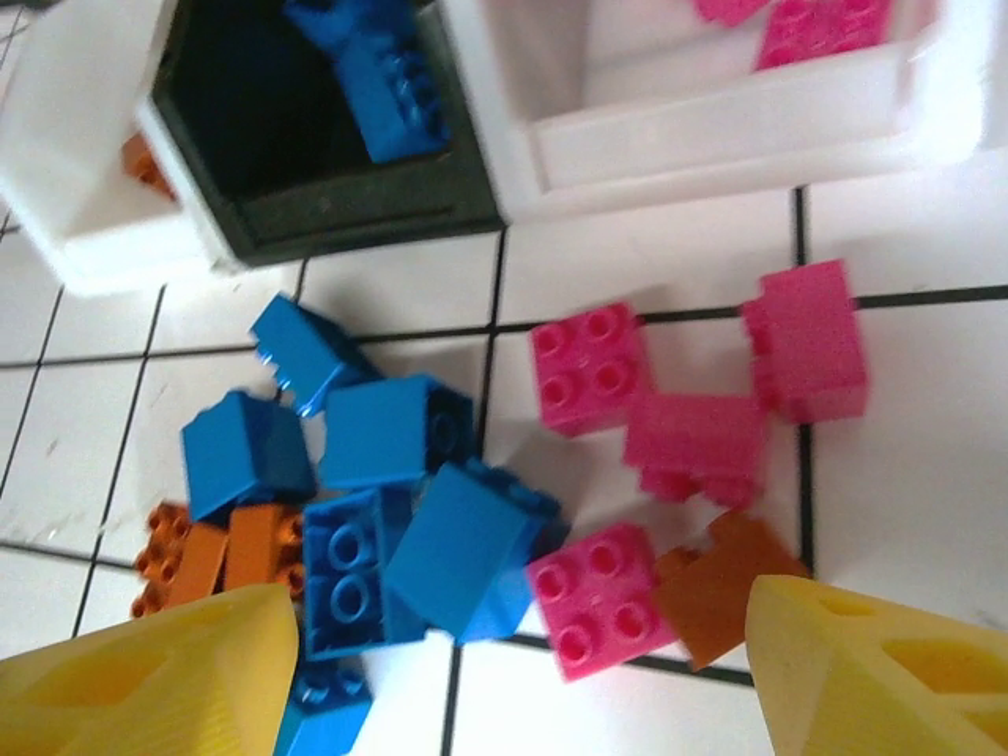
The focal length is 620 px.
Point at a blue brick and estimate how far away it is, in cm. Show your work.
Location: (394, 429)
Edges: (327, 435), (472, 426)
Size in pixels = sqrt((472 - 327)^2 + (435 - 426)^2) = 145 px
True size: about 4.7 cm
Distance from the camera = focal length * true size / size in pixels = 620 * 4.7 / 145 = 20.1 cm
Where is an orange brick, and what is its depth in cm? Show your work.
Location: (701, 594)
Edges: (670, 621), (780, 545)
Size in pixels = sqrt((780 - 670)^2 + (621 - 545)^2) = 134 px
True size: about 3.0 cm
Distance from the camera = focal length * true size / size in pixels = 620 * 3.0 / 134 = 13.9 cm
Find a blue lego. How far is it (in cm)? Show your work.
Location: (243, 444)
Edges: (225, 395), (254, 502)
Size in pixels = sqrt((254 - 225)^2 + (502 - 395)^2) = 111 px
True size: about 4.2 cm
Distance from the camera = focal length * true size / size in pixels = 620 * 4.2 / 111 = 23.5 cm
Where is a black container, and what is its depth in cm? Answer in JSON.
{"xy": [249, 101], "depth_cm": 24.3}
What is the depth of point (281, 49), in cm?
25.6
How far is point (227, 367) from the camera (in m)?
0.282
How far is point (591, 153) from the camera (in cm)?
17.3
